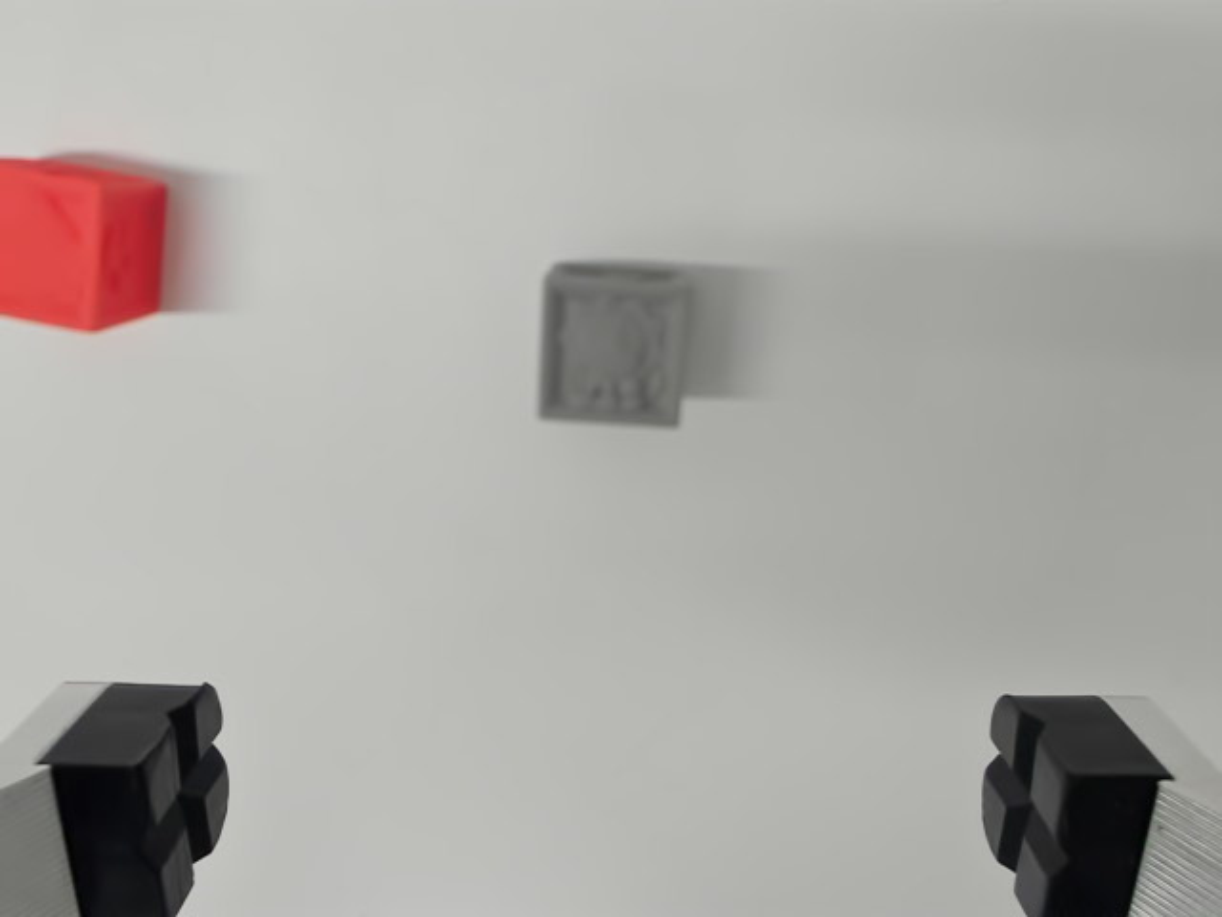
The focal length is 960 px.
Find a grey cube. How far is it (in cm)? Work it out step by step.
Location: (613, 316)
Edge pixels: (544, 338), (683, 347)
Apparent span = √((683 - 544)² + (347 - 338)²) = 139 px
Real span ≈ 5.1 cm
Depth = focal length · real span / apparent span = 960 · 5.1 / 139 = 35.2 cm
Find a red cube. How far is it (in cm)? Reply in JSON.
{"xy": [83, 230], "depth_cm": 34.7}
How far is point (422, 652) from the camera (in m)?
0.45
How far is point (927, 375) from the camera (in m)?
0.41
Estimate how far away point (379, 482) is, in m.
0.42
